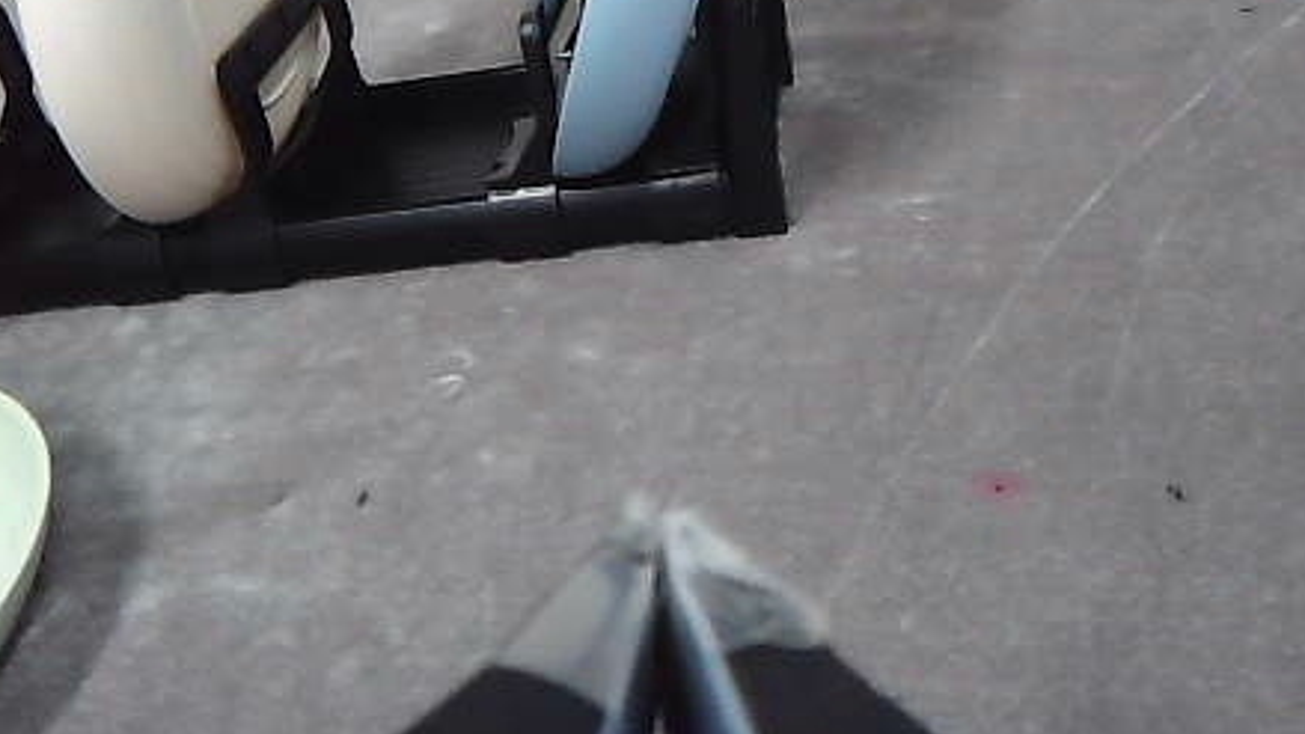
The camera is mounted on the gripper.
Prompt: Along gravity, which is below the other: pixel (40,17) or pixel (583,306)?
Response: pixel (583,306)

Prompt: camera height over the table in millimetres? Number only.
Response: 217

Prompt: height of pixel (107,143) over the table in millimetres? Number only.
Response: 69

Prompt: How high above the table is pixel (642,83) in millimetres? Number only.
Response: 61

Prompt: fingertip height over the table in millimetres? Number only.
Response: 123

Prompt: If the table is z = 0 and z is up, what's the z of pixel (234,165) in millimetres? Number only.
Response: 39

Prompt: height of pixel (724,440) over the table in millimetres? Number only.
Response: 0

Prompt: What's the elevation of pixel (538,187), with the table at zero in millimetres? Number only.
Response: 21

